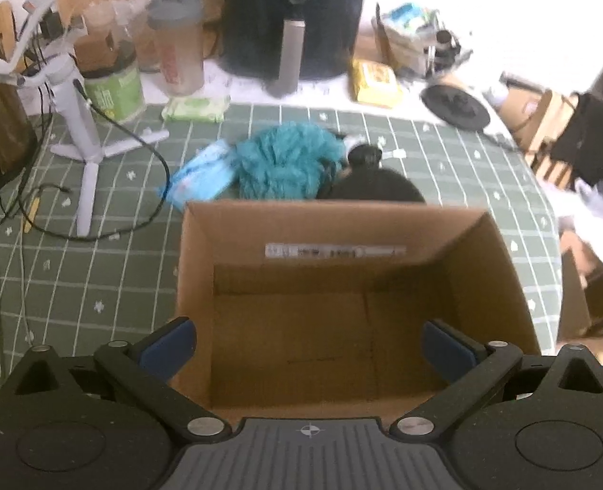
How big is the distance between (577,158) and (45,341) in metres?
1.02

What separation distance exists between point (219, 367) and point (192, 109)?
39.1 centimetres

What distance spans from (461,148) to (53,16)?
3.256 feet

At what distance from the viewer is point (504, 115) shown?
91.0cm

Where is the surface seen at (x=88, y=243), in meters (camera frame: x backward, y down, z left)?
(-0.402, -0.002, 0.277)

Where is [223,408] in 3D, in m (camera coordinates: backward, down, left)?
(-0.323, 0.163, 0.079)

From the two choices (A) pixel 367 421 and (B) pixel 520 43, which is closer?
(A) pixel 367 421

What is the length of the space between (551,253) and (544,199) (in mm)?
124

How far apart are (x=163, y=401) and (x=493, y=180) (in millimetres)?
619

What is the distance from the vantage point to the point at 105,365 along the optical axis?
0.08m

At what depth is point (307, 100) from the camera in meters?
0.59

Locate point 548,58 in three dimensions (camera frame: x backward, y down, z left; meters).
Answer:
(-0.816, -0.598, -0.793)

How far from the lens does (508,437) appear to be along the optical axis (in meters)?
0.05

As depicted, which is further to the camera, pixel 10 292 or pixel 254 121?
pixel 254 121

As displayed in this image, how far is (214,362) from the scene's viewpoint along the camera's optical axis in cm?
34.5

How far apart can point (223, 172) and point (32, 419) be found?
0.43 meters

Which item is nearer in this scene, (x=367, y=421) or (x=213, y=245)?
(x=367, y=421)

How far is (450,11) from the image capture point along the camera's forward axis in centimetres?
75.3

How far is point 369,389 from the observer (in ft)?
1.14

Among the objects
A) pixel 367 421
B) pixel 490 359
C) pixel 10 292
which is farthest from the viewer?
pixel 10 292

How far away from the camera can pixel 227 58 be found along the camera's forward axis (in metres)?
0.58

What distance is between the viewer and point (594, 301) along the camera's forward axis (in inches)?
24.01

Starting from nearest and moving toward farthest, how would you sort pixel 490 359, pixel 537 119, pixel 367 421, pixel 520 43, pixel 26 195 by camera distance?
pixel 367 421 → pixel 490 359 → pixel 26 195 → pixel 537 119 → pixel 520 43
